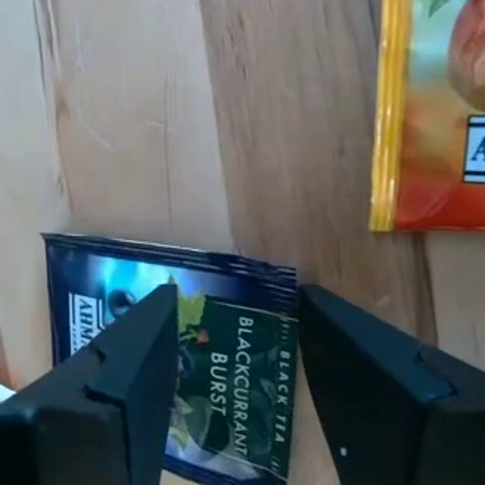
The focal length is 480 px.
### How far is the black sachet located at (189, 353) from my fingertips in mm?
roughly 24 millimetres

